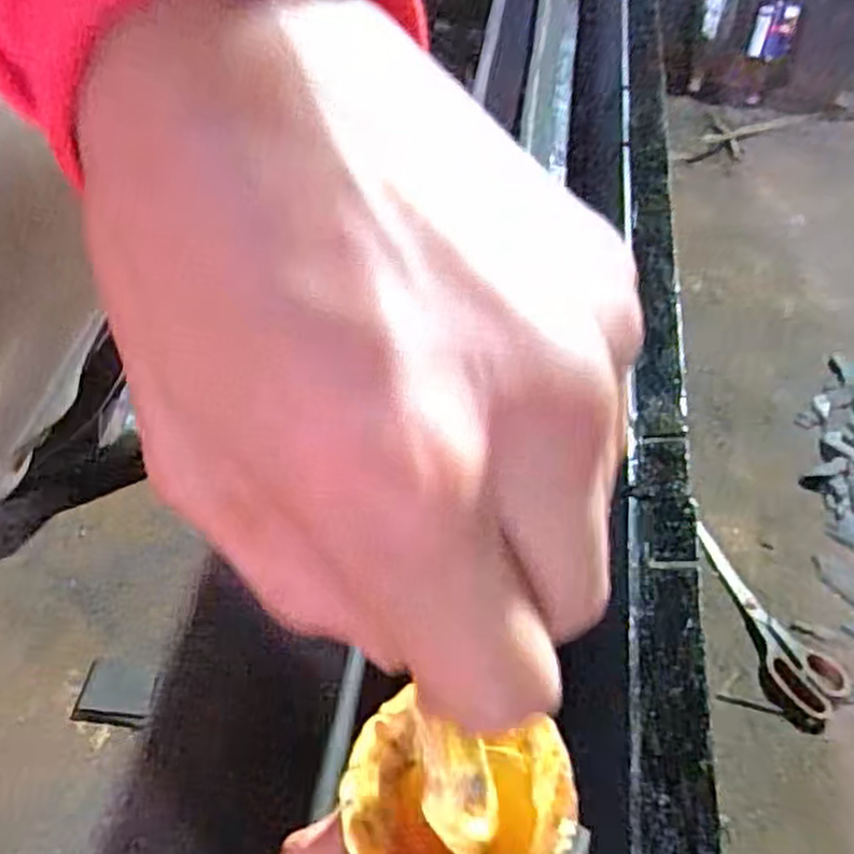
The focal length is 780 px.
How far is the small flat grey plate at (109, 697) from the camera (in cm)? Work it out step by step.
Edge pixels: (79, 693), (155, 693)
True size: about 6.7 cm
Size in the image = 155 - 79 = 76 px
Distance from the camera = focal length * true size / size in the image = 780 * 6.7 / 76 = 68.8 cm
